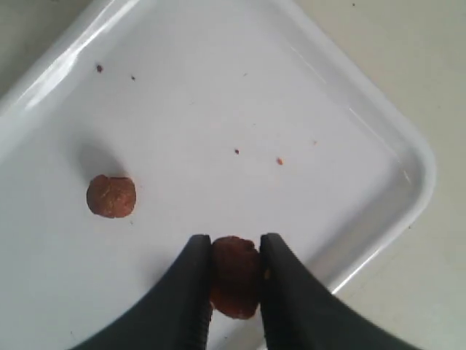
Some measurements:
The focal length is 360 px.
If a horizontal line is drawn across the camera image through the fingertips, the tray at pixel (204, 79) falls above it.
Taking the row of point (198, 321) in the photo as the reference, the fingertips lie above it.
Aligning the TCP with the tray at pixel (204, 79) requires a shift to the left.
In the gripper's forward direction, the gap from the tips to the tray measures 3.8 in.
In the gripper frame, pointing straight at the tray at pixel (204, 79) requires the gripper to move up.
